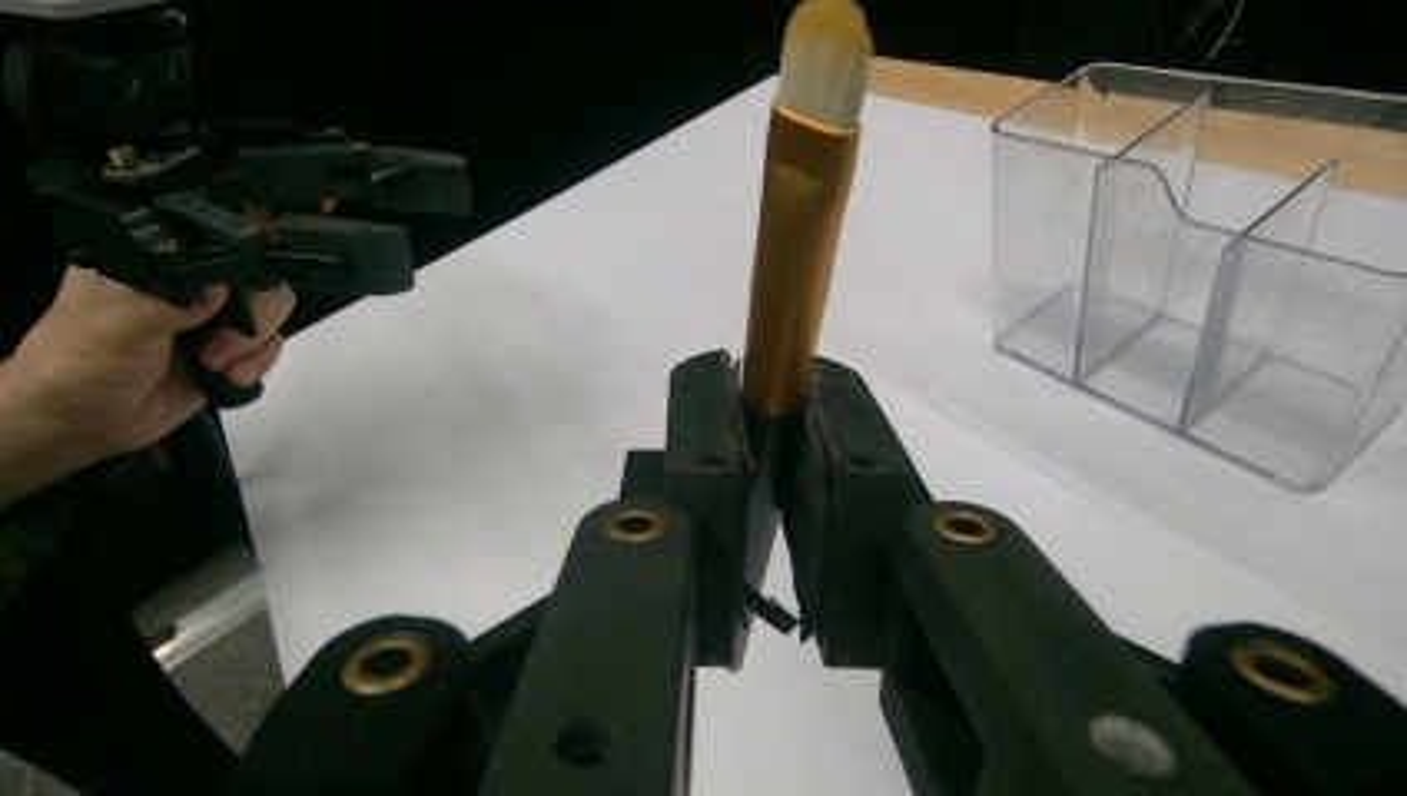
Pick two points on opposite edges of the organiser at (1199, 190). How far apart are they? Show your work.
True span: about 12.5 cm
Edge pixels: (1199, 74), (1199, 442)
Apparent span = 442 - 74 = 368 px
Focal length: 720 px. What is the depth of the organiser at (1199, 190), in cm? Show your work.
Distance from the camera = focal length * true span / apparent span = 720 * 12.5 / 368 = 24.5 cm
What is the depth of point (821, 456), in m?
0.084
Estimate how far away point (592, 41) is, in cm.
110.3
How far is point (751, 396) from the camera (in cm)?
9.3
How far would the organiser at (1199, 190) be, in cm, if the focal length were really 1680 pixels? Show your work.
Distance from the camera = focal length * true span / apparent span = 1680 * 12.5 / 368 = 57.1 cm
